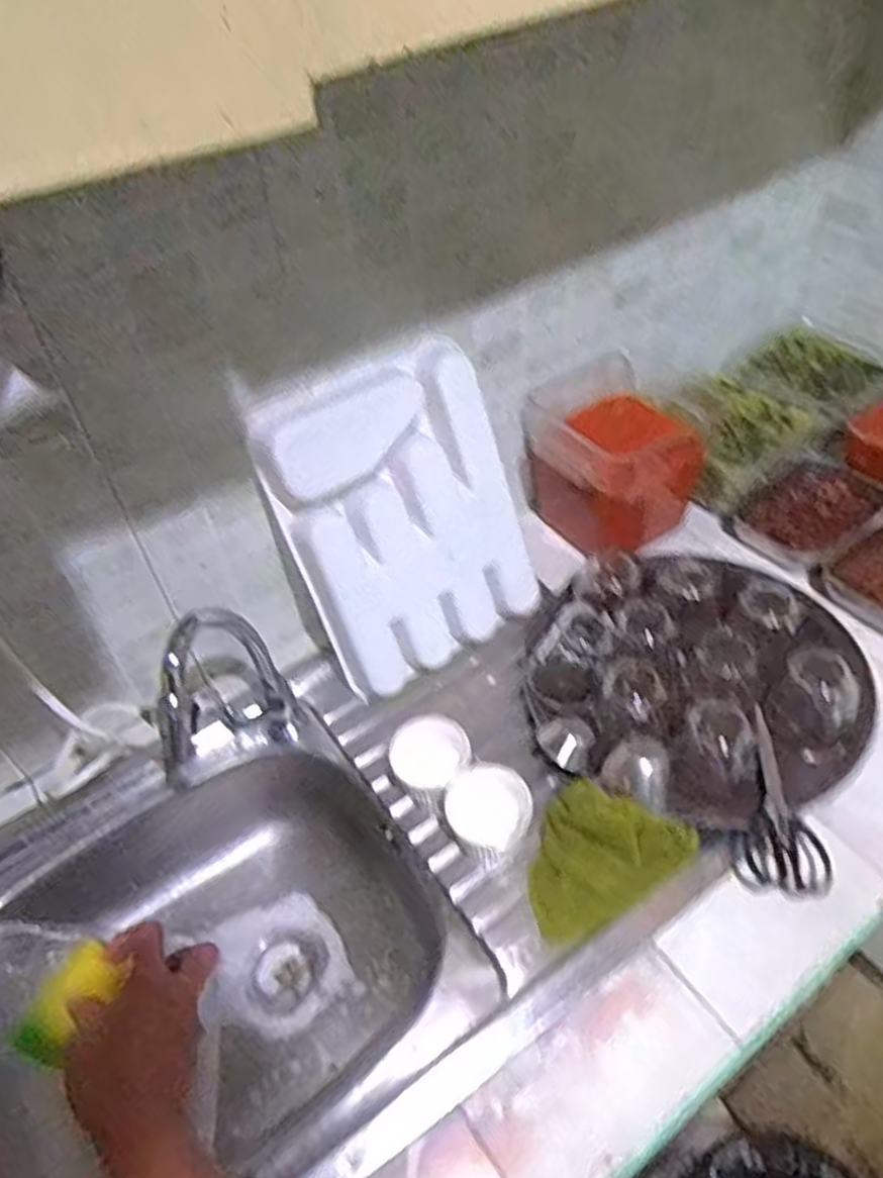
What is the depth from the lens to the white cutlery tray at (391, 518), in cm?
82.5
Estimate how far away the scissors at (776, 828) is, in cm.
71.4
